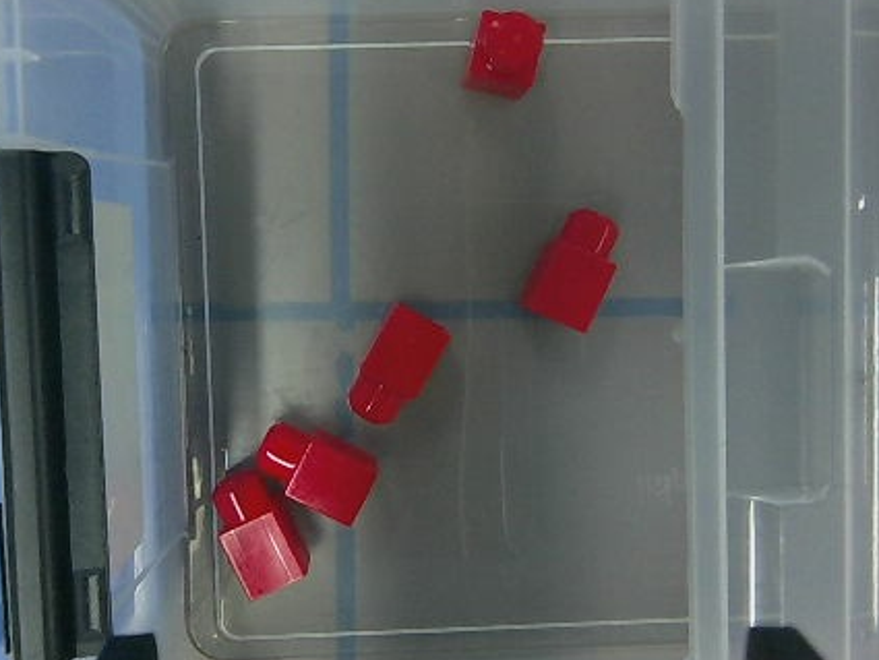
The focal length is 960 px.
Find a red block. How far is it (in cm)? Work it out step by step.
Pixel: (410, 344)
Edge pixels: (368, 420), (424, 317)
Size in the image = √((424 − 368)² + (420 − 317)²) = 117 px
Actual size ≈ 5.8 cm
Depth = focal length × actual size ÷ size in the image = 960 × 5.8 ÷ 117 = 47.6 cm
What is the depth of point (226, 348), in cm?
49.6
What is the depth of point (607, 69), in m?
0.490
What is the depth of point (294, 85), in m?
0.487
